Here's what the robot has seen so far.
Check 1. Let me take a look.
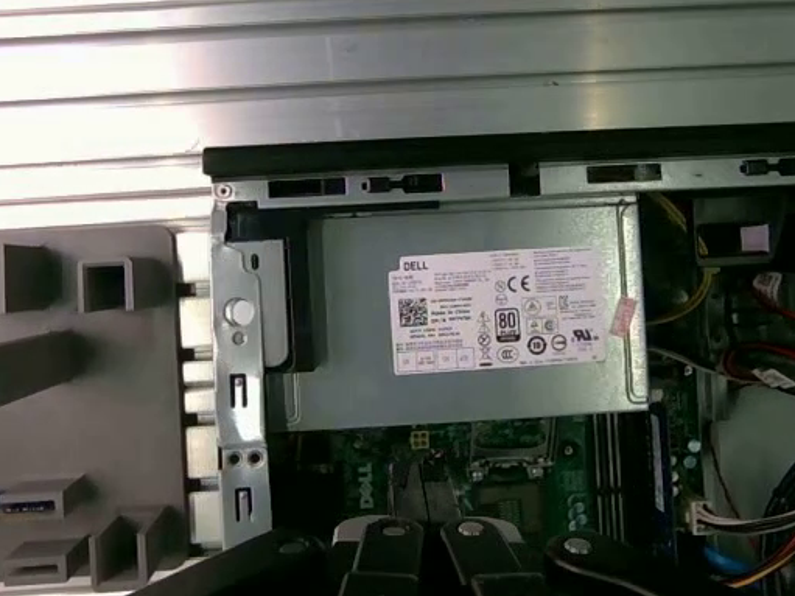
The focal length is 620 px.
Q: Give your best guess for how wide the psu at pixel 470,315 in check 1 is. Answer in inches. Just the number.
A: 3.6
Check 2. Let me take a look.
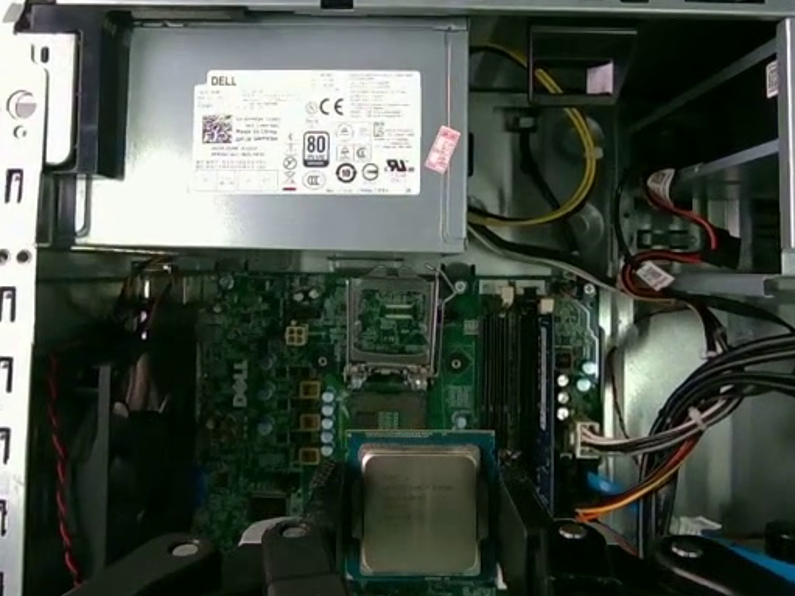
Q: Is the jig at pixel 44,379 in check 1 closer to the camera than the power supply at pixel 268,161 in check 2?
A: no
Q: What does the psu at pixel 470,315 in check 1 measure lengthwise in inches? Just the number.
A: 6.0
